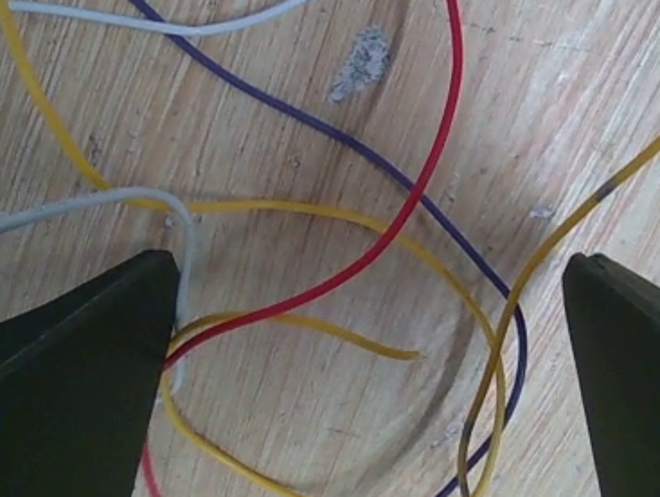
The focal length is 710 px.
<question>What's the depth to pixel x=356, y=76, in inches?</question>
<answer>I'd say 5.6 in.</answer>
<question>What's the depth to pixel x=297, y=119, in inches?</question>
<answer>I'd say 5.7 in.</answer>
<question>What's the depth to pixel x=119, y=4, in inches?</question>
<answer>I'd say 5.4 in.</answer>
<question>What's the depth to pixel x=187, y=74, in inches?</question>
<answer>I'd say 5.6 in.</answer>
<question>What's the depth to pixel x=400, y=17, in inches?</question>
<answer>I'd say 5.5 in.</answer>
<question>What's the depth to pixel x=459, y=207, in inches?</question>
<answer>I'd say 6.1 in.</answer>
